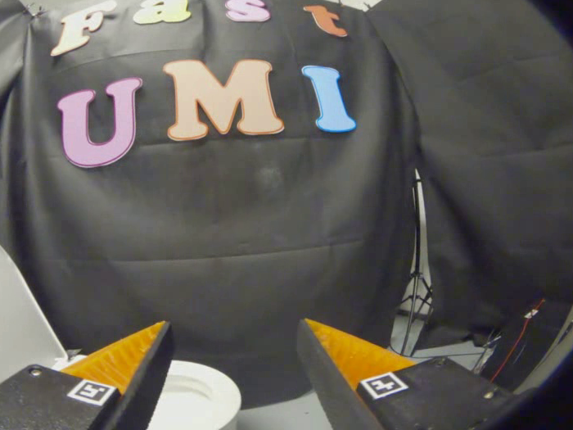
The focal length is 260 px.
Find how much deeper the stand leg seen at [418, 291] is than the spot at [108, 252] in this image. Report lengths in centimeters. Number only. 53.0
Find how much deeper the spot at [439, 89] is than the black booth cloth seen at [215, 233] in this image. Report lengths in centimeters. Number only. 22.6
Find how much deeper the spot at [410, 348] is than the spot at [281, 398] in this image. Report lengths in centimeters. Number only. 16.1
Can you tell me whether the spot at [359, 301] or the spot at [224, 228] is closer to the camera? spot at [224, 228]
